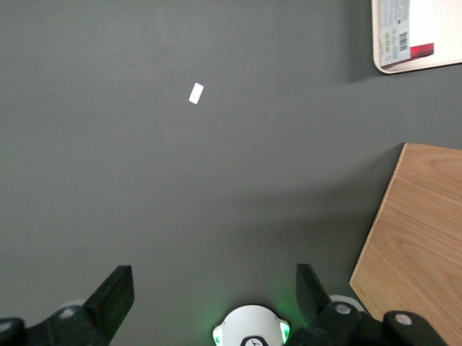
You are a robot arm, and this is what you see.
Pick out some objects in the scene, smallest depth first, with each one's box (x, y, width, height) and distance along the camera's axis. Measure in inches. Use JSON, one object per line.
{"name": "white red box", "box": [372, 0, 63, 68], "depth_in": 18.5}
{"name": "wooden table", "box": [350, 143, 112, 203], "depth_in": 19.2}
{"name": "white paper piece", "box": [189, 83, 15, 22], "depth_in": 21.9}

